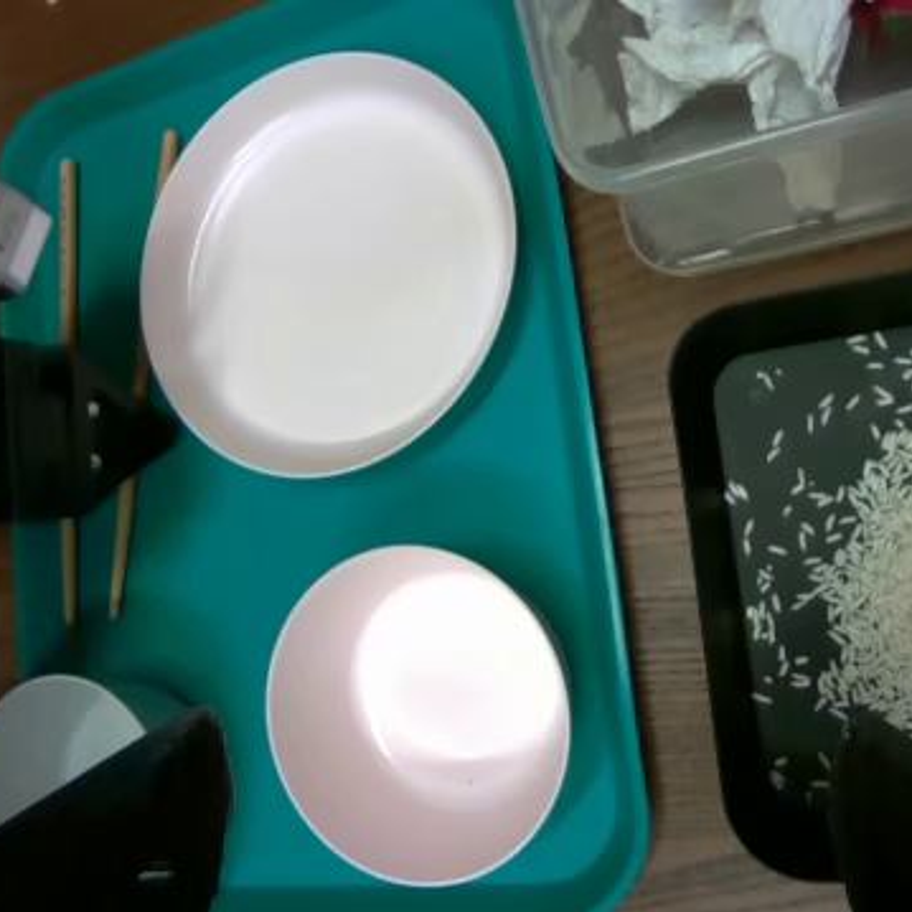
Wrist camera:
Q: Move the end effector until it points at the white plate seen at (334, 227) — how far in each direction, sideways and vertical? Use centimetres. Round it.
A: left by 9, up by 1
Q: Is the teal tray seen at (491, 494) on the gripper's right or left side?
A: left
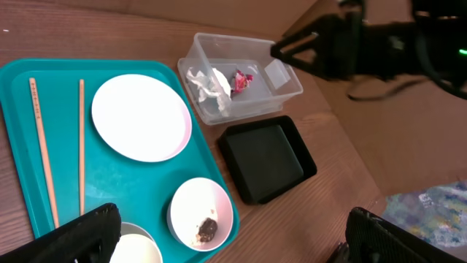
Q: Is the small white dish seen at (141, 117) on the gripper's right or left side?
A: left
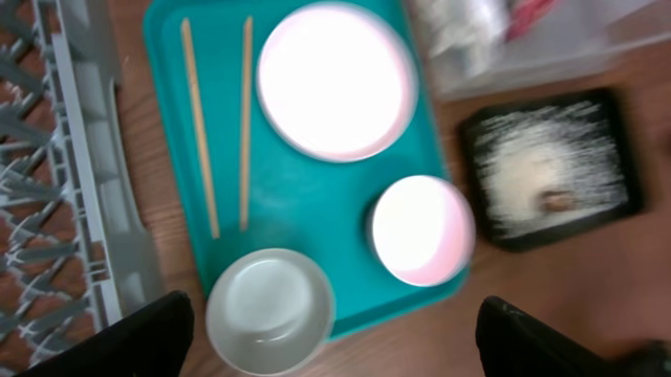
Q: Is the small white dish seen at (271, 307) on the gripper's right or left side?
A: left
